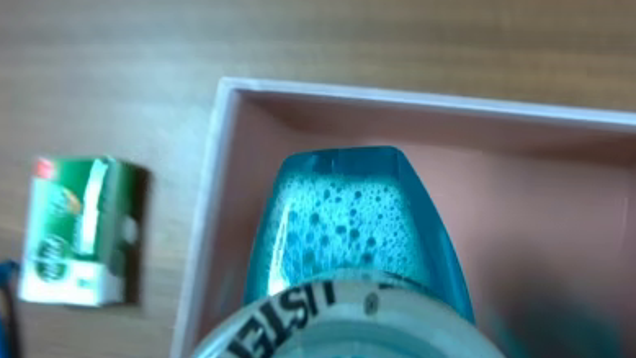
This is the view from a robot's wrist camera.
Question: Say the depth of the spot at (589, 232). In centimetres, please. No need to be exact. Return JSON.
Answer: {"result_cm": 27}

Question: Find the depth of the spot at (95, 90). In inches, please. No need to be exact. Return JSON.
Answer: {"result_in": 15}

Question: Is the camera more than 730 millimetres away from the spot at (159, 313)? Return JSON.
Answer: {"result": false}

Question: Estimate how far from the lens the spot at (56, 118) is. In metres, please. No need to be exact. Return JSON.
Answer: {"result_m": 0.38}

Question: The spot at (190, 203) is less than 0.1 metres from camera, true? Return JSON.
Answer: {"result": false}

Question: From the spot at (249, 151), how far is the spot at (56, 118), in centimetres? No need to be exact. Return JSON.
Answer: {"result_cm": 19}

